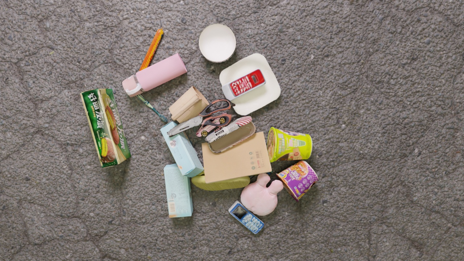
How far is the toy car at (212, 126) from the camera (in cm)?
106.8
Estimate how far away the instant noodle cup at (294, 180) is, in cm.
105.9
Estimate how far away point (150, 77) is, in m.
1.000
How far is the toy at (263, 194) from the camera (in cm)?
107.7
